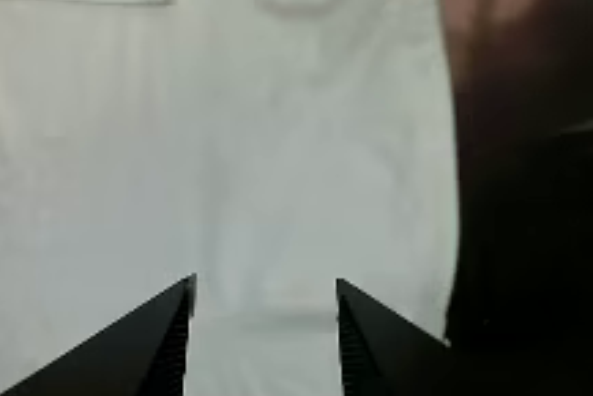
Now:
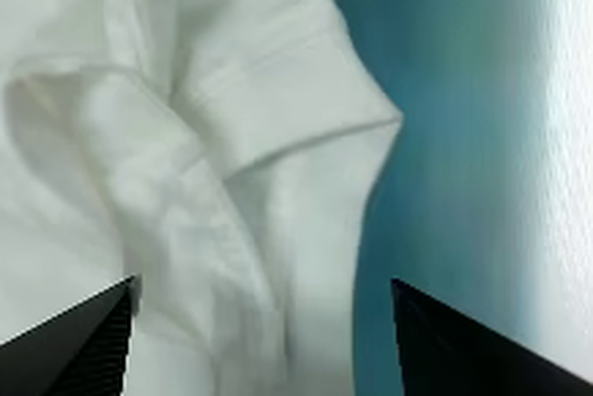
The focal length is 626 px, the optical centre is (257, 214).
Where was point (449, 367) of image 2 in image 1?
on the gripper
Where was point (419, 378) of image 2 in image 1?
on the gripper
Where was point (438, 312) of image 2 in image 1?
on the gripper
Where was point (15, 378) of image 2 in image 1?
on the gripper
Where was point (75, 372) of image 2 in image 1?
on the gripper
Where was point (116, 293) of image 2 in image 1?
on the gripper
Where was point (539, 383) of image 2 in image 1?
on the gripper
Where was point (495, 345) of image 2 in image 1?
on the gripper
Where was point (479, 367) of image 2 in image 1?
on the gripper
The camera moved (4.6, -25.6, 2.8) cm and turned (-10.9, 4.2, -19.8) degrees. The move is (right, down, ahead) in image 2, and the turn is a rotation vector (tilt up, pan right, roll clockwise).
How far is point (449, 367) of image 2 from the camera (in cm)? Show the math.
Same point in image 1: it moves with the camera, so can't triangulate
Estimated depth ≈ 15.5 cm
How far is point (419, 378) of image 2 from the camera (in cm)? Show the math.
Same point in image 1: it moves with the camera, so can't triangulate
Estimated depth ≈ 17.7 cm
